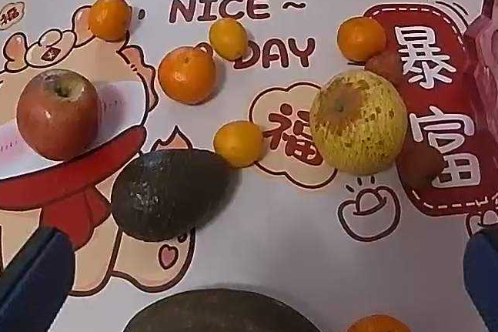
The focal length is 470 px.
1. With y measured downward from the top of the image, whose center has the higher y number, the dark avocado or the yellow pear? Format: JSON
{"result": "the dark avocado"}
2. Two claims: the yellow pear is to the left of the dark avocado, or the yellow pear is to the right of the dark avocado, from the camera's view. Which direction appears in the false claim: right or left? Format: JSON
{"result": "left"}
